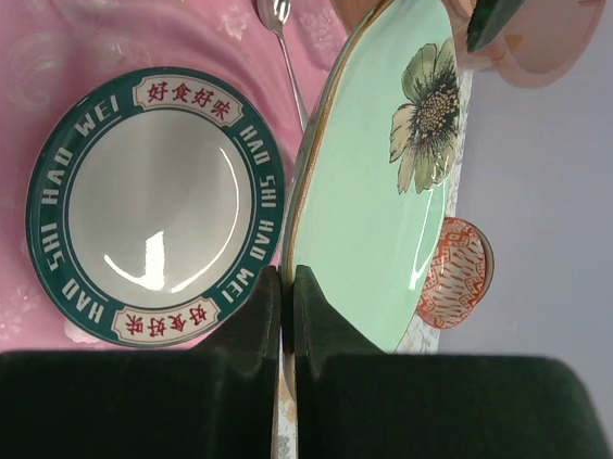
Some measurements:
Which is closer to the camera if you compare the spot at (355, 331) and the spot at (2, 23)? Answer in a sentence. -> The nearer one is the spot at (355, 331).
Find the difference in distance from the camera, the spot at (161, 122) versus the spot at (327, 163). A rough figure will do. Tell me briefly. -> Something like 13 cm.
Checking: how far is the spot at (276, 222) from my camera right now? A rough figure will do. Answer in a sentence. -> The camera is 37 cm from the spot at (276, 222).
